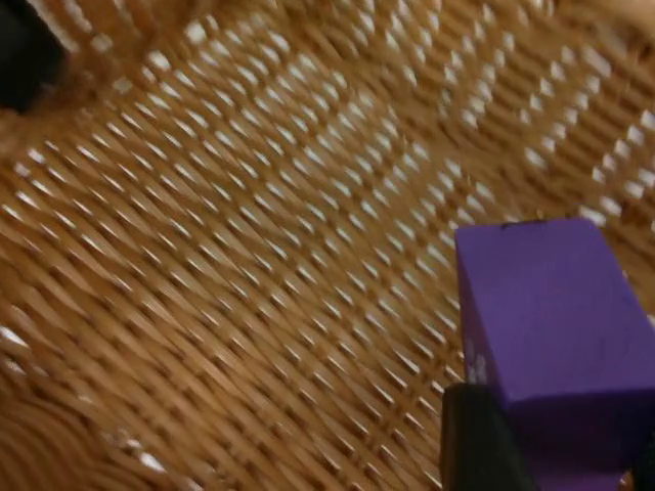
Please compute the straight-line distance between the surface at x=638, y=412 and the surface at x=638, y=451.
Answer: 1.4 cm
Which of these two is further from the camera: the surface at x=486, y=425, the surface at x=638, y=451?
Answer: the surface at x=638, y=451
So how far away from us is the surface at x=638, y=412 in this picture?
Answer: 11.0 cm
